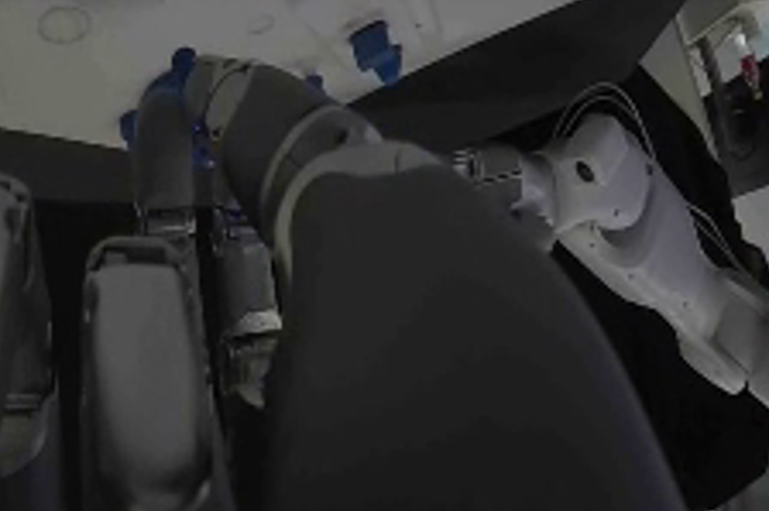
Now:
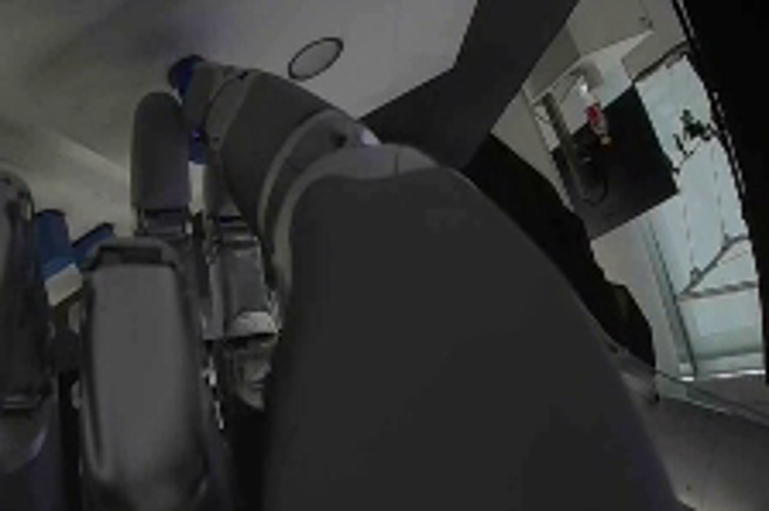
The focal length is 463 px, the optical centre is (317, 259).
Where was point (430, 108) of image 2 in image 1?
[606, 15]
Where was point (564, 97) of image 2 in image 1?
[719, 43]
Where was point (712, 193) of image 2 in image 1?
out of view
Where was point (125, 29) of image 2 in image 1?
out of view
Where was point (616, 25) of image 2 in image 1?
out of view
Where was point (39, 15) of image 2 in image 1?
out of view
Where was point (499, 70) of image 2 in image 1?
out of view
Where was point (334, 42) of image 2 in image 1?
out of view
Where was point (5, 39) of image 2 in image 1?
out of view
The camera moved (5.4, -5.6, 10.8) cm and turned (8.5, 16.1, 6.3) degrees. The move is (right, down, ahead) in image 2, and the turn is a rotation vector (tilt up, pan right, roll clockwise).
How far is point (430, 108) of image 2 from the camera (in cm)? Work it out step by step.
Match in image 1: (606, 15)
Lens distortion: too large to triangulate
Depth ~ 30.7 cm
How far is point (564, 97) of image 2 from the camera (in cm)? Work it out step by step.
Match in image 1: (719, 43)
Lens distortion: too large to triangulate
Depth ~ 153.4 cm
